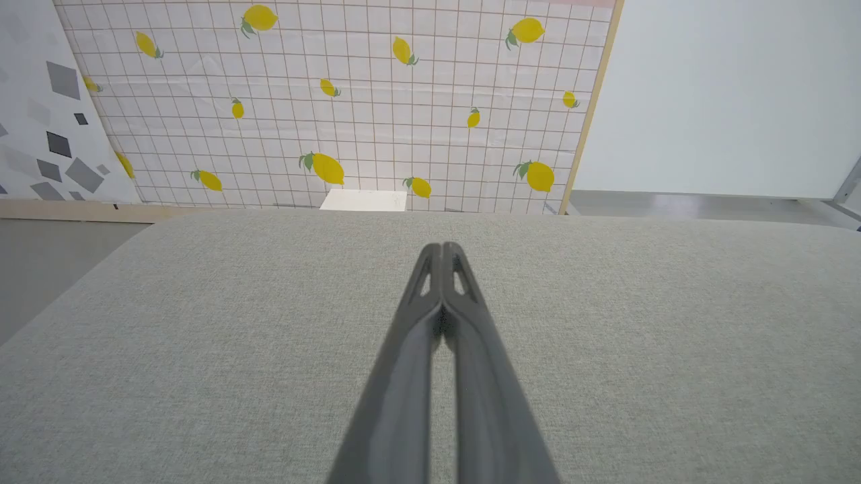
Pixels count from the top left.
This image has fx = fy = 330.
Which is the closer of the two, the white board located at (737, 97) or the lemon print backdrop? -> The closer one is the lemon print backdrop.
